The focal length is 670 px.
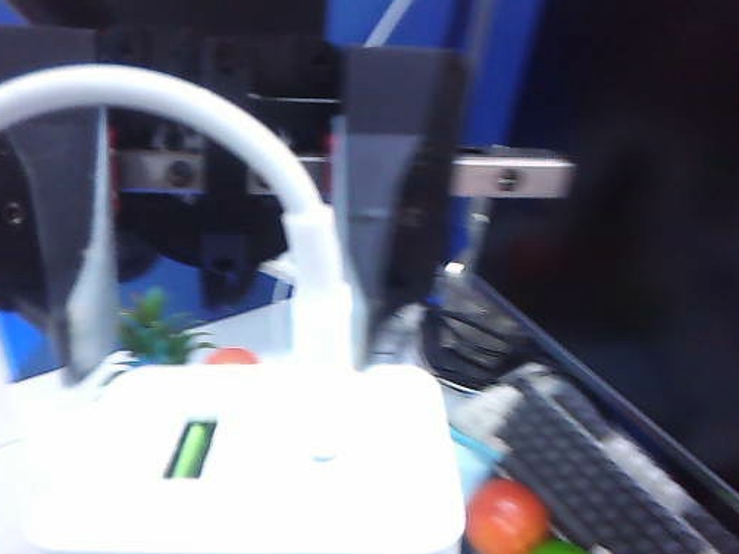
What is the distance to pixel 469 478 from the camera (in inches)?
26.30

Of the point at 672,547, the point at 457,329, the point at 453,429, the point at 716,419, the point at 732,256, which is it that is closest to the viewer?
the point at 732,256

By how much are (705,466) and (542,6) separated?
378 mm

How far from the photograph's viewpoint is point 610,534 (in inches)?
25.36

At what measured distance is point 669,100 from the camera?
0.457 metres

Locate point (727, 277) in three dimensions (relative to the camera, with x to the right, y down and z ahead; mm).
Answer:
(241, 0, 464)

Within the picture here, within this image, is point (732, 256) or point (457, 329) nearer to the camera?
point (732, 256)

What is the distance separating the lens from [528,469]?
69.4 centimetres

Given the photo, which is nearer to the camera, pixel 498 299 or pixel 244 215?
pixel 244 215

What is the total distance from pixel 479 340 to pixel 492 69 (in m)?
0.338

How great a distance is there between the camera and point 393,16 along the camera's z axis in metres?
0.747

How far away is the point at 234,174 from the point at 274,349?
2.300 ft

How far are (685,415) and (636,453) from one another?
0.191 meters

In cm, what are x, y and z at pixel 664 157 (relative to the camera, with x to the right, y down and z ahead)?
(20.4, -8.3, 47.3)

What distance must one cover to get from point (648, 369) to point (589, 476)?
0.618 feet

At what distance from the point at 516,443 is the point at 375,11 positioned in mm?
492

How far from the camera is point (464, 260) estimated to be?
0.796 m

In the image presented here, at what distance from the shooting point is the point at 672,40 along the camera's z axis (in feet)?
1.451

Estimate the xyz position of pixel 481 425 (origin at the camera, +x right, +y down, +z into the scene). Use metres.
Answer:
(0.121, 0.161, 0.734)

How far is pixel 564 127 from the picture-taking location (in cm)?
53.7

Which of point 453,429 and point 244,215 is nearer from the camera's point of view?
point 244,215

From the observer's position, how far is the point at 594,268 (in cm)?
56.0

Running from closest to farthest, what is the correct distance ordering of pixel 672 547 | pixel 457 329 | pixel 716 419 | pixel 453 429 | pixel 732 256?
pixel 732 256, pixel 716 419, pixel 672 547, pixel 453 429, pixel 457 329
